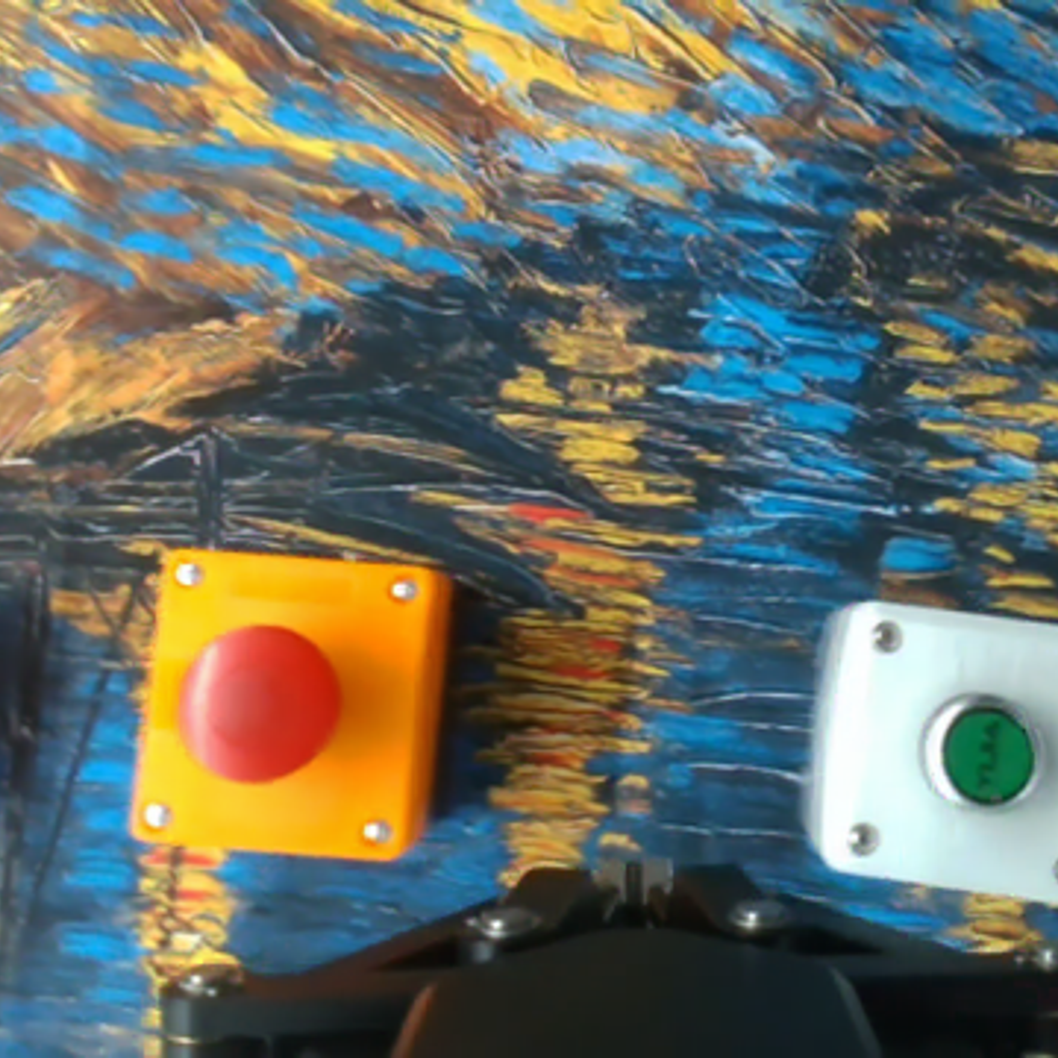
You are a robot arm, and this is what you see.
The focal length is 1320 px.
**Question:** Let me know whether the red button at (x=260, y=695) exceeds 9.4 cm in width. Reply YES or NO.
**Answer:** NO.

**Question:** Jaw opening for the orange box in cm?
**Answer:** About 7.7 cm.

